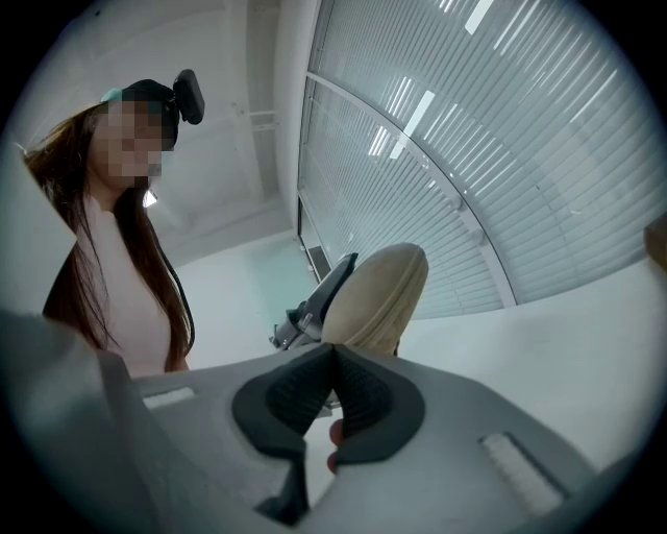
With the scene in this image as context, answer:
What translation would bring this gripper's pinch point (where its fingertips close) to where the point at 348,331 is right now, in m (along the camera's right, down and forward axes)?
(0.019, 0.003, 0.021)

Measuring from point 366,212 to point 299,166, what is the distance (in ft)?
3.323

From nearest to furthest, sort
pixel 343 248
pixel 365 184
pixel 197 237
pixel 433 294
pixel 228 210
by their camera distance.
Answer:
1. pixel 433 294
2. pixel 365 184
3. pixel 343 248
4. pixel 197 237
5. pixel 228 210

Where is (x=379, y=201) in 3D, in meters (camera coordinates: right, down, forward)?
(0.190, -0.268, 0.623)

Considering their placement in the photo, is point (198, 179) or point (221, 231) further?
point (221, 231)

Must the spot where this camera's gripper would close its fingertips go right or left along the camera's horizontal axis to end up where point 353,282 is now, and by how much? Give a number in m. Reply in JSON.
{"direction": "right", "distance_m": 0.025}

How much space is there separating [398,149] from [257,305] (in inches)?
87.77

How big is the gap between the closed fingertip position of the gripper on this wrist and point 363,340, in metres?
0.036

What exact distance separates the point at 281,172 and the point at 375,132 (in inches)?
78.79

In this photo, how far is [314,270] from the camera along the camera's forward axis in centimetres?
231.6

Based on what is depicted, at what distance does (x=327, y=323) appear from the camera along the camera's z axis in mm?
143

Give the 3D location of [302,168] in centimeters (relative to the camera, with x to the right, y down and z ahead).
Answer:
(-30.4, -91.8, 133.8)

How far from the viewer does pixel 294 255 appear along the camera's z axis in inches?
92.44

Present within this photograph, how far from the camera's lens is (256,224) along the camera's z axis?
2526 mm

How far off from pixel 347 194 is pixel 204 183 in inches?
99.95

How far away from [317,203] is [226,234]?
79.52 inches

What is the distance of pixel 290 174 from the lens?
1624 mm

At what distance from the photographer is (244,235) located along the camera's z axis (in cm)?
241.8

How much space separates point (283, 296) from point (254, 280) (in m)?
0.497

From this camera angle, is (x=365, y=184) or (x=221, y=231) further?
(x=221, y=231)

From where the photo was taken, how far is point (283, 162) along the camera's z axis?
1.763 meters

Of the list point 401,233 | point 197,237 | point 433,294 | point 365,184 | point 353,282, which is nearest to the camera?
point 353,282

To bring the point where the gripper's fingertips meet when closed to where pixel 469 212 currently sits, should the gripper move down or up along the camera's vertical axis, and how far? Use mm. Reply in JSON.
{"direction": "up", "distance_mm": 183}

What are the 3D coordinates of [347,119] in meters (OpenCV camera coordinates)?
(0.060, -0.689, 0.583)

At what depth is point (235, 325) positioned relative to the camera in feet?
6.108

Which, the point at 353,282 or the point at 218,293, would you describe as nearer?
the point at 353,282

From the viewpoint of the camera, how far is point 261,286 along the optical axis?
2.099 m
